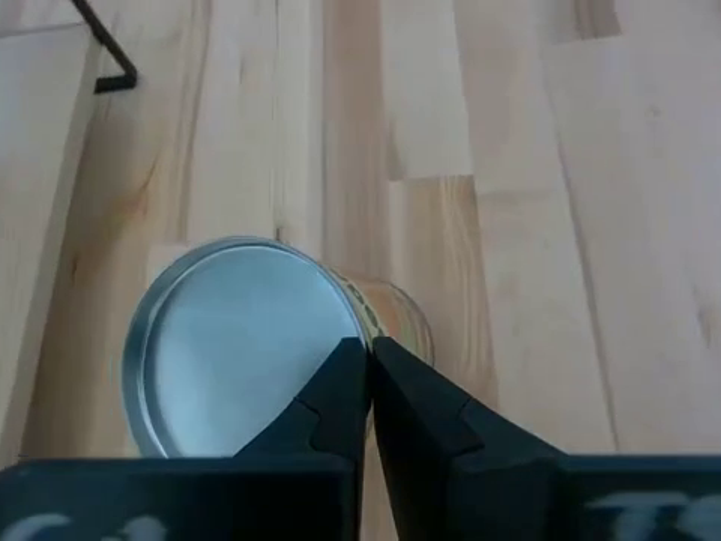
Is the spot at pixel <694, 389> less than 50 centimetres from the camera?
Yes.
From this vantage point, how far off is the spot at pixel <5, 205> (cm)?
22.5
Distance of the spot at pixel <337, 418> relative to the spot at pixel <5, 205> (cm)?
23.9
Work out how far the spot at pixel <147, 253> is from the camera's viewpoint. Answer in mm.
257
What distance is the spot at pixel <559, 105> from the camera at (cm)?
26.3
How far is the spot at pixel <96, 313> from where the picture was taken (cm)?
24.8
